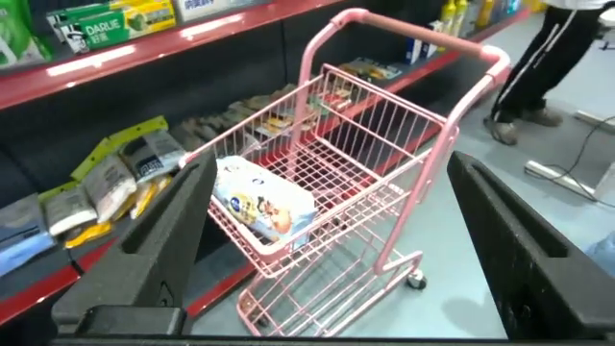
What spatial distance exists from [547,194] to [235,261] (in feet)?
4.862

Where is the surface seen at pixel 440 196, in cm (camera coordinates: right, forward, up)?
(62.6, 145.9, -10.0)

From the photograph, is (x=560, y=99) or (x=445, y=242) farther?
(x=560, y=99)

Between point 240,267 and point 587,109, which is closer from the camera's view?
point 240,267

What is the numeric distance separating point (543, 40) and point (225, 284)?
187.9 centimetres

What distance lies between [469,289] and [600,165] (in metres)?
1.165

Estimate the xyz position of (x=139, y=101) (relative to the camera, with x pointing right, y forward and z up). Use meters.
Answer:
(-0.498, 0.936, 0.221)

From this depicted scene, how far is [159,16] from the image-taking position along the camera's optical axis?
0.603 metres

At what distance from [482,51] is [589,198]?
140.2 cm

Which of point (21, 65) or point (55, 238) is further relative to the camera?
point (55, 238)

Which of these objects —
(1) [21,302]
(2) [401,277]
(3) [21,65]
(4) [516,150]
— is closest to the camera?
(3) [21,65]

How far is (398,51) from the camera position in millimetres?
1587

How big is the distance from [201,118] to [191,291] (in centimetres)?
59.4

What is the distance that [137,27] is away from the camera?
23.07 inches

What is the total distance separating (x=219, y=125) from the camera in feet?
3.324

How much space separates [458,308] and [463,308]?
18 millimetres

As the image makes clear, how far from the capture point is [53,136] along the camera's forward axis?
0.840 meters

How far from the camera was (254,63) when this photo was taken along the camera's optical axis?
112.5 cm

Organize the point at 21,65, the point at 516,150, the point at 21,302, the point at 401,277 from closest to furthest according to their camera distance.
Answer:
the point at 21,65 → the point at 21,302 → the point at 401,277 → the point at 516,150

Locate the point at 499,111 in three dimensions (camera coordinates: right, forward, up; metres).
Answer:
(1.146, 1.849, 0.376)

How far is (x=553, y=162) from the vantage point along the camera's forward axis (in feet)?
5.429

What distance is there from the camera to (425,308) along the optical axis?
111.8 cm

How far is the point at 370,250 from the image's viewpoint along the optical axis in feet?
4.203
